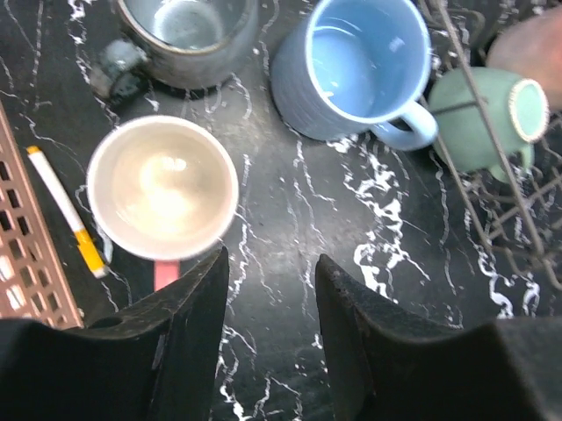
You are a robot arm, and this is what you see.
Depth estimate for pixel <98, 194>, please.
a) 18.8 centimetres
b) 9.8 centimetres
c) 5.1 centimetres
a)
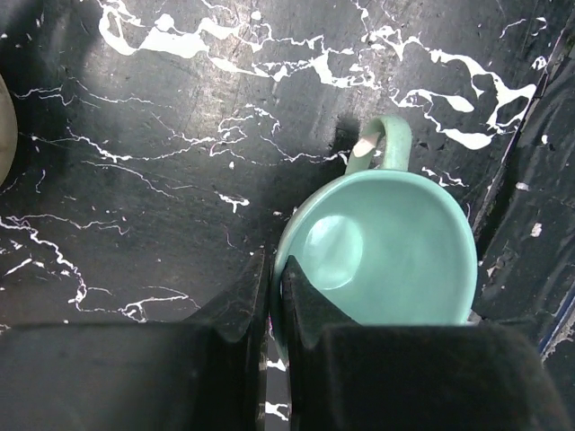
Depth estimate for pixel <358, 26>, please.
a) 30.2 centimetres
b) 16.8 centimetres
b)
